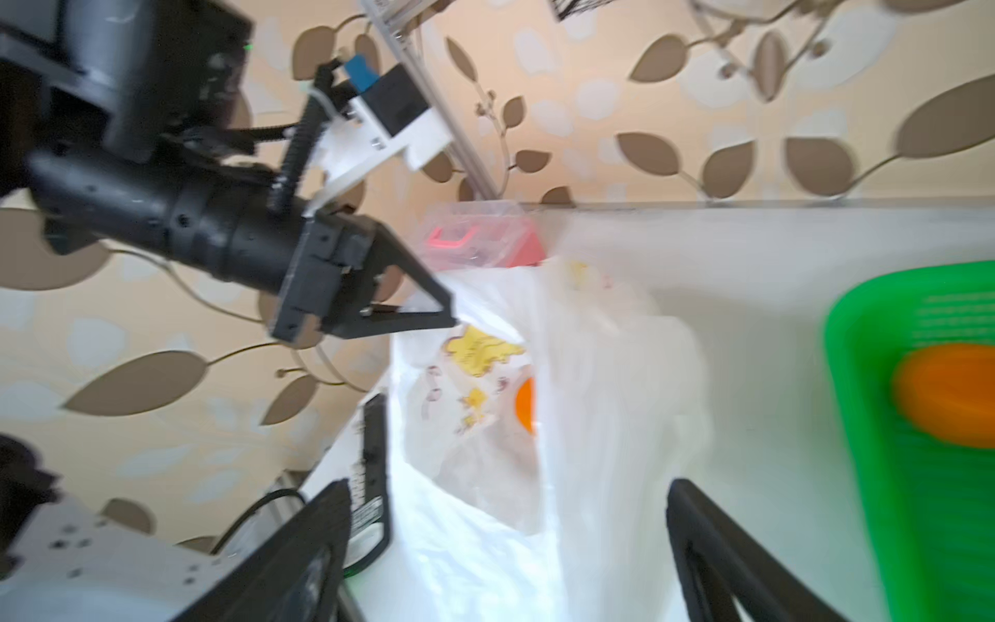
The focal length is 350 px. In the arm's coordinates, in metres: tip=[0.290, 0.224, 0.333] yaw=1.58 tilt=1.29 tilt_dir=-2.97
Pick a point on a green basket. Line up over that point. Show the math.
Green basket: at (913, 542)
Spot straight below the gripper: below the image
Error right in the image: about 0.165 m
Error up in the image: about 0.034 m
Image right, in the arm's axes = (cos(yaw), sin(yaw)) = (cos(1.58), sin(1.58)) = (-0.009, 1.000)
Image up, in the arm's axes = (-sin(yaw), cos(yaw)) = (-1.000, -0.009)
Move = error right * image right + error up * image up = 0.165 * (-0.009, 1.000) + 0.034 * (-1.000, -0.009) = (-0.035, 0.165) m
Goal = tip + move = (0.290, 0.224) + (-0.035, 0.165) = (0.255, 0.389) m
Length of the move = sqrt((-0.035)^2 + 0.165^2) = 0.169 m
Lined up already (within 0.02 m)? 0.169 >= 0.02, so no
